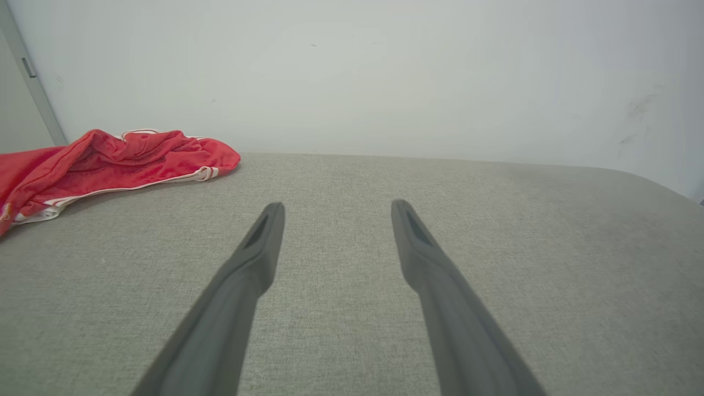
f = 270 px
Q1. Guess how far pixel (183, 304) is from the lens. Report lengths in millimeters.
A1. 199

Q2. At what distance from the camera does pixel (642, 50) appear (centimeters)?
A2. 58.1

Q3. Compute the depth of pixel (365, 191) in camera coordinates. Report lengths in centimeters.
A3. 34.7

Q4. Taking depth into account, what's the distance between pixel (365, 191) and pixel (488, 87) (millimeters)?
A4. 434

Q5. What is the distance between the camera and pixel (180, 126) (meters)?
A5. 0.580

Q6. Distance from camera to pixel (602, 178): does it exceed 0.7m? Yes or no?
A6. No.

